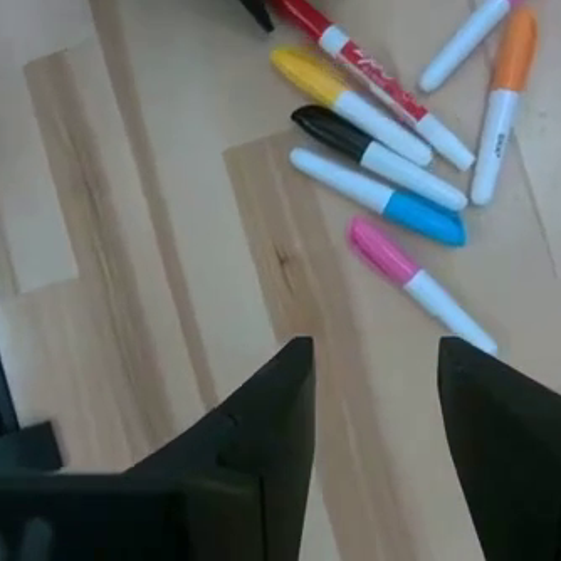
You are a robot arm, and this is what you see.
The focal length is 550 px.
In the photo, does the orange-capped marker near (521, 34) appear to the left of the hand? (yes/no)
No
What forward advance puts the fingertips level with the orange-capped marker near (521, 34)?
About 16.4 centimeters
